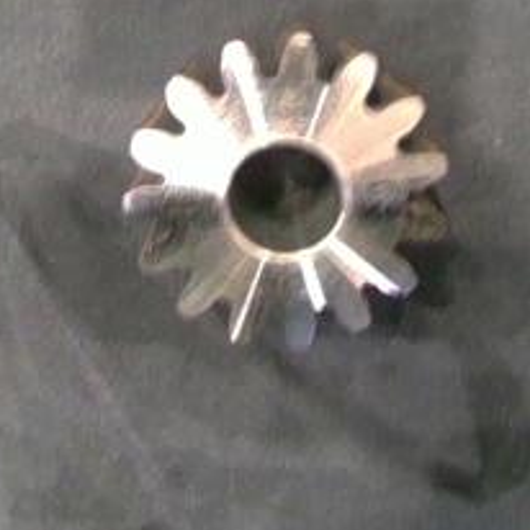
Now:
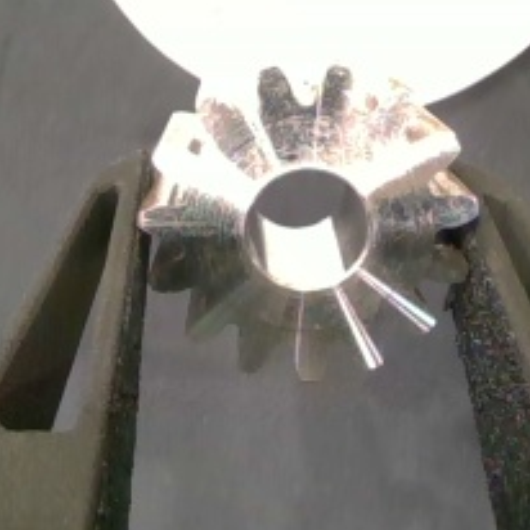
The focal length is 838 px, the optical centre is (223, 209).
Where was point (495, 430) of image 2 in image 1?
on the gripper
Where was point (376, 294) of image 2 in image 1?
moved
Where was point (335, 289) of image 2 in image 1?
moved
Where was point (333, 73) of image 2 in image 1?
moved
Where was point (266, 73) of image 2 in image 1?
moved
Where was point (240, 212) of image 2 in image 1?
moved
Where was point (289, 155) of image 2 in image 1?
moved
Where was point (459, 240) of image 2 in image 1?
on the gripper
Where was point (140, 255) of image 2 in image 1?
on the gripper
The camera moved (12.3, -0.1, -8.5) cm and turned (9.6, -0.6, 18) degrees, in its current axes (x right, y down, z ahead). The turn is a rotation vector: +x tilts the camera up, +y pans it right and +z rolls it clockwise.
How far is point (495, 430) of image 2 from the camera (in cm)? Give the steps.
Match in image 1: it moves with the camera, so can't triangulate
Estimated depth ≈ 9.5 cm
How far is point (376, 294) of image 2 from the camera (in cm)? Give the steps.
Match in image 1: it moved, so can't triangulate
Estimated depth ≈ 10.6 cm
